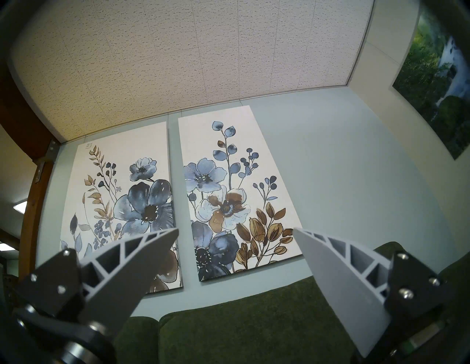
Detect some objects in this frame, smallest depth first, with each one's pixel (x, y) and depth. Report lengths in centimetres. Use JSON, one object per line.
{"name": "dark green couch", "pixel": [294, 322], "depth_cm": 47.7}
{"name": "floral canvas painting", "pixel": [244, 216], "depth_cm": 102.4}
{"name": "floral canvas painting", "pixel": [119, 186], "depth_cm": 113.3}

